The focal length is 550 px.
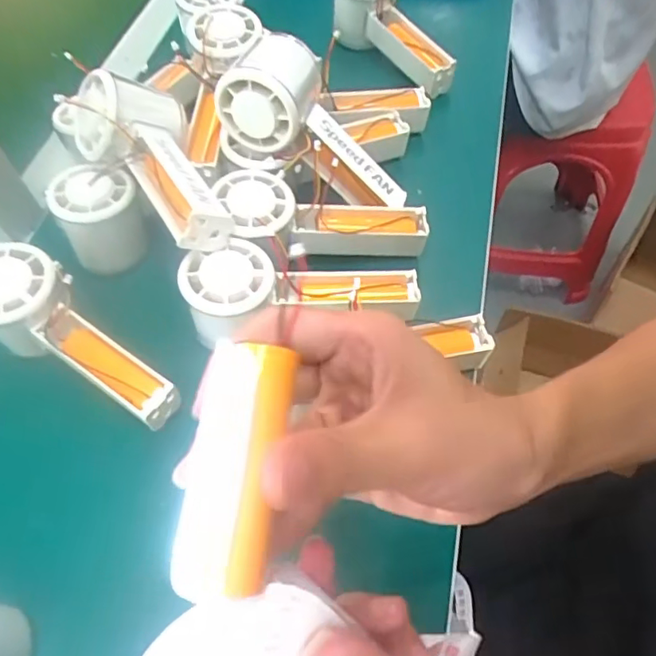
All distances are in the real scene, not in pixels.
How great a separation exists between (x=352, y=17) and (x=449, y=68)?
0.419ft

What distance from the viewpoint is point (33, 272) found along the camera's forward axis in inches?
13.53

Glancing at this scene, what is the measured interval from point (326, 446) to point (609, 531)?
0.871 feet

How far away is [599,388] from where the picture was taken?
0.254 m

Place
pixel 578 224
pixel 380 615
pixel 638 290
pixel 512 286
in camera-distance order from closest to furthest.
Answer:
1. pixel 380 615
2. pixel 638 290
3. pixel 512 286
4. pixel 578 224

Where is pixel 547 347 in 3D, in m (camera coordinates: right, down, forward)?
(0.396, 0.035, 0.994)

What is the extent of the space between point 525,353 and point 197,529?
0.934 meters

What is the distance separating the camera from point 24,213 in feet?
1.384

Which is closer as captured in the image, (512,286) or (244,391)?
(244,391)

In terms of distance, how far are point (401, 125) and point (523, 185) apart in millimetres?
995

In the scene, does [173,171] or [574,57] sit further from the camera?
[574,57]

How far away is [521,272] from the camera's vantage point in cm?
118.6

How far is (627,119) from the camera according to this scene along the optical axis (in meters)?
0.906

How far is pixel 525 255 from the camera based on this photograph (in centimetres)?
113.5

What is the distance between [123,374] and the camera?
1.127 feet

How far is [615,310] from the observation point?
99.0 centimetres

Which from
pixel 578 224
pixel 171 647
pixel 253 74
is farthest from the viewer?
pixel 578 224

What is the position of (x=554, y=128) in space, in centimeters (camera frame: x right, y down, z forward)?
(34.9, -30.7, 84.7)

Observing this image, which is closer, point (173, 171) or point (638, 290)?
point (173, 171)

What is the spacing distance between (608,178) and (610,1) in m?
0.357

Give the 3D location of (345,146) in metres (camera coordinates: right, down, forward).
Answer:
(0.013, -0.129, 0.392)

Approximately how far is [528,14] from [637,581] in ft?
2.552

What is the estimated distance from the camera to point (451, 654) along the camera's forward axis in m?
0.217
